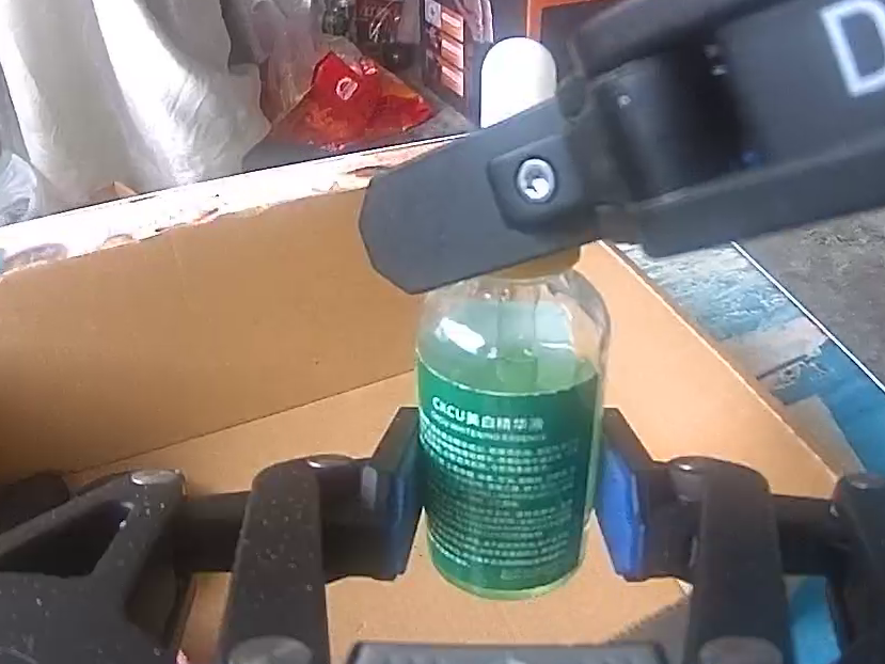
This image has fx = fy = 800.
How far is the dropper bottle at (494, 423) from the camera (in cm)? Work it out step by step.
Real size ~ 2.8 cm
Endpoints: (420, 423), (598, 423)
Size in pixels = 598 - 420 = 178 px
Distance from the camera = focal length * real size / size in pixels = 800 * 2.8 / 178 = 12.6 cm
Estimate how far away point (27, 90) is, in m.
1.105
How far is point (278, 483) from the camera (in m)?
0.092
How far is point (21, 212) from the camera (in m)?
1.127
